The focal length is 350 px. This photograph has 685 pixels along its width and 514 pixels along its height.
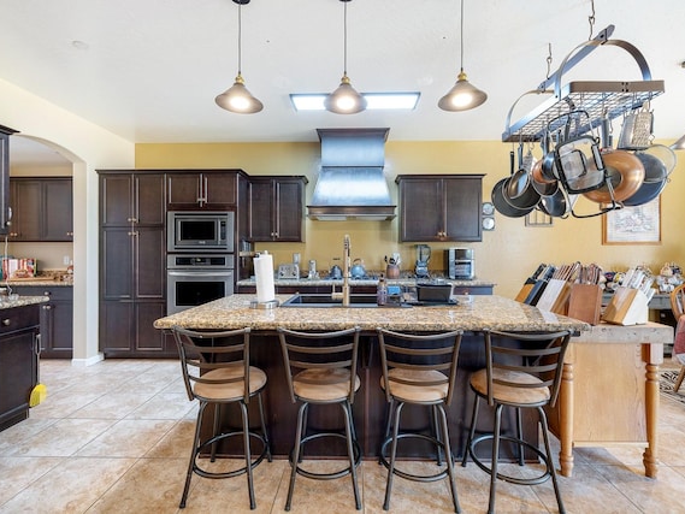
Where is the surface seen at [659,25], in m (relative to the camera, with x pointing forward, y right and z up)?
(2.35, 2.18, 1.59)

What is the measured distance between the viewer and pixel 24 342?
278 cm

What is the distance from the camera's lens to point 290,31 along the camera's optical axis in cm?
246

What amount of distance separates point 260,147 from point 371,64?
243 centimetres

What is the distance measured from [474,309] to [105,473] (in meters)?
2.48

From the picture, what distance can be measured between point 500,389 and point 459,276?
274cm

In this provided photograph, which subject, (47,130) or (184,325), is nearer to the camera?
(184,325)

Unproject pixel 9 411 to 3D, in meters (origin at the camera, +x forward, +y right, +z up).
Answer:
(2.65, -2.51, -1.16)

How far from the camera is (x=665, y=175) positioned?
171 centimetres

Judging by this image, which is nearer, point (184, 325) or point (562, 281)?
point (184, 325)

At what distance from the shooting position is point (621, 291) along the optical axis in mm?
2136

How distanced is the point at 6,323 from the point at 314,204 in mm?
2966

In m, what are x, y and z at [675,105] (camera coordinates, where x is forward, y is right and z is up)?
(3.61, 3.51, 1.60)

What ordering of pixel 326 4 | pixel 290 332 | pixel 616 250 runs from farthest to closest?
pixel 616 250
pixel 326 4
pixel 290 332

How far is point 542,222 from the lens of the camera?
15.4 ft

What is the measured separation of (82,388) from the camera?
340 centimetres

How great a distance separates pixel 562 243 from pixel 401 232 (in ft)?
7.34

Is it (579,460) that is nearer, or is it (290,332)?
(290,332)

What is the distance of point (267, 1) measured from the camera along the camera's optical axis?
217cm

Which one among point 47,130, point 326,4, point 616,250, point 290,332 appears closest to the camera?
point 290,332

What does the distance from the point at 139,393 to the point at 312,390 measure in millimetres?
2348

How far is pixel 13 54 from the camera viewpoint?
279 centimetres

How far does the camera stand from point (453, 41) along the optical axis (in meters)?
2.54
